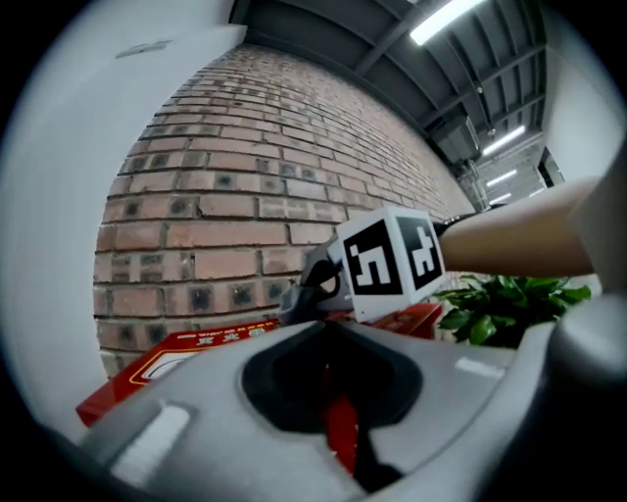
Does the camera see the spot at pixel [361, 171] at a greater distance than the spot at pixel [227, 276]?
yes
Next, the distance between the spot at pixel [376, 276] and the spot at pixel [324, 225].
Going straight from the spot at pixel [376, 276] to the spot at pixel [324, 225] covers 10.9 in.
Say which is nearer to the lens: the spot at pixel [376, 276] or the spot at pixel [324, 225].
Depth-wise, of the spot at pixel [376, 276] and the spot at pixel [324, 225], the nearer is the spot at pixel [376, 276].
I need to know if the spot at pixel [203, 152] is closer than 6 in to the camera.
no
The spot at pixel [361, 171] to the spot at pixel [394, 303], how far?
The spot at pixel [394, 303] lies at a distance from the spot at pixel [361, 171] of about 21.9 in.
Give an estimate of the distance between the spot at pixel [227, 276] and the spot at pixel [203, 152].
Straight-line distance, the spot at pixel [227, 276] to the spot at pixel [203, 152]: 11.8 in.
